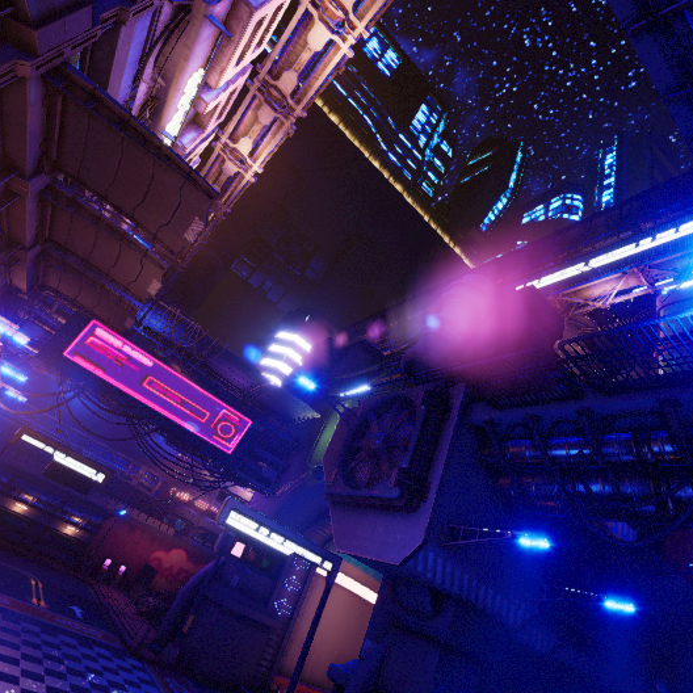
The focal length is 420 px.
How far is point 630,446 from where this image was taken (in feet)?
35.0

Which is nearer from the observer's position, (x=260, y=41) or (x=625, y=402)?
(x=625, y=402)

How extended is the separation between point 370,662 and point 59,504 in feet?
130

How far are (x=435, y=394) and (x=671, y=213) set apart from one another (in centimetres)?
3809

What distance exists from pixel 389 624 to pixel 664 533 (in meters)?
11.8

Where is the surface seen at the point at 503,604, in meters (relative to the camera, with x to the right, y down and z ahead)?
(5.10, 8.33, 13.71)

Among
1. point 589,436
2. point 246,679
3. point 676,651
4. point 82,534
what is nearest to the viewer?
point 589,436

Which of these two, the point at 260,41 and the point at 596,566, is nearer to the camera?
the point at 260,41

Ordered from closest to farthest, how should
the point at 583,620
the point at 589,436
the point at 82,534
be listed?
1. the point at 589,436
2. the point at 583,620
3. the point at 82,534

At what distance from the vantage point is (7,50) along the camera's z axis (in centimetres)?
793

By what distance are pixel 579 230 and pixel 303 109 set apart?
1406 inches

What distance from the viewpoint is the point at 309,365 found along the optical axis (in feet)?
123

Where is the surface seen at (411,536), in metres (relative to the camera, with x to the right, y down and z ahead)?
(1.92, 5.53, 12.40)

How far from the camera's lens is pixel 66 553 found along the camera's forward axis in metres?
42.1

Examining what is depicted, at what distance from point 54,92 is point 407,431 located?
1347cm

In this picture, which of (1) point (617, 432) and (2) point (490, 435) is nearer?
(1) point (617, 432)

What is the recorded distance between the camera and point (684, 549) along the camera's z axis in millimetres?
24216

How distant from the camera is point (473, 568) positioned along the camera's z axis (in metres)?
12.9

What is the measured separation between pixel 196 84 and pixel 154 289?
7.49 metres

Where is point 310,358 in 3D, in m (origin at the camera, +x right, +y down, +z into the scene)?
(-3.19, 1.07, 37.78)

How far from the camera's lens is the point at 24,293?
19774 millimetres

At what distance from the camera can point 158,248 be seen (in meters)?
35.2

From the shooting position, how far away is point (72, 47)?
29.2ft
